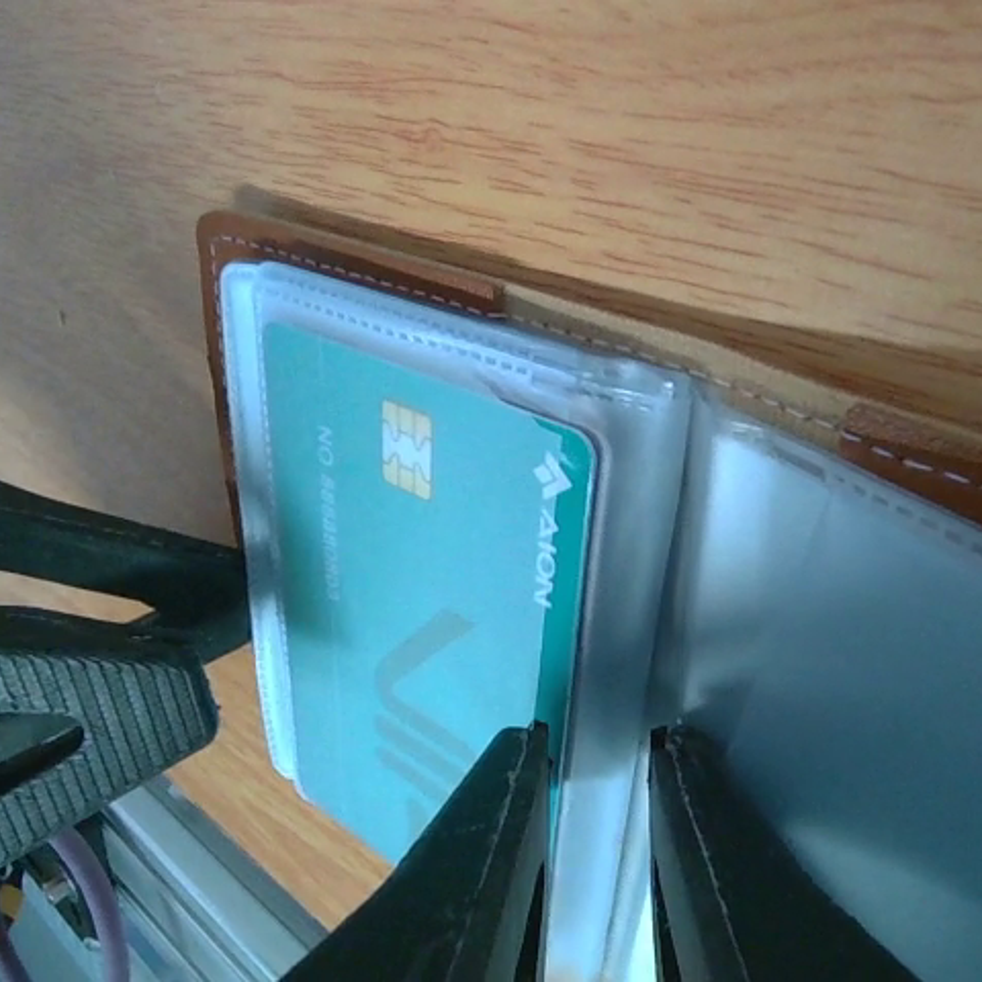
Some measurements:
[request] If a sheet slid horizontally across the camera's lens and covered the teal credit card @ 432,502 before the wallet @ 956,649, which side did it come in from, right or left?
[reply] Left.
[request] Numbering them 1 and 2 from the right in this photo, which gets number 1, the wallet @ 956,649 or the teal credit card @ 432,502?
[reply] The wallet.
